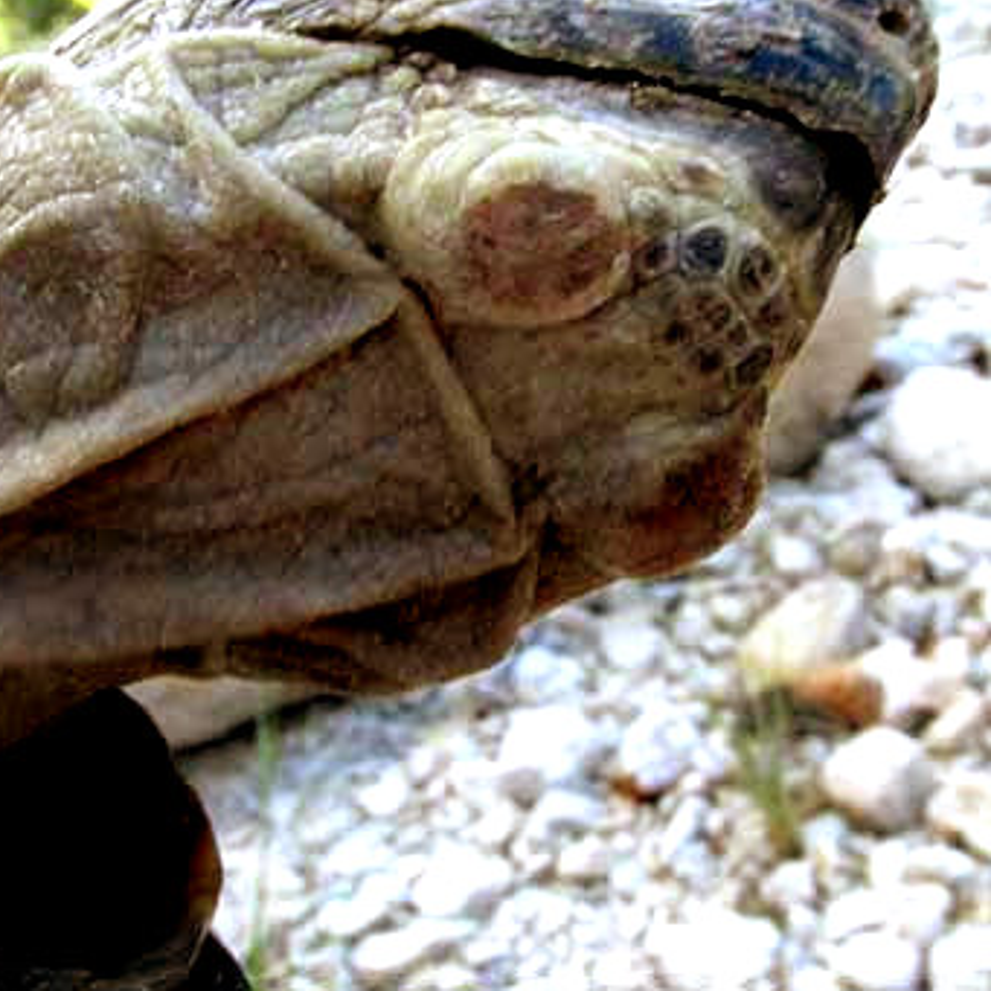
| more distant: pixel (103, 501) or the white limestone rock at (879, 780) | white limestone rock at (879, 780) |
| pixel (911, 373) depth value (meters) | 1.038 |
| estimated depth of pixel (774, 242) (meters) | 0.373 |
| pixel (225, 382) z distance from camera (meters) | 0.372 |
| point-to-point distance pixel (911, 373)–the white limestone rock at (879, 780) (meters) | 0.218 |
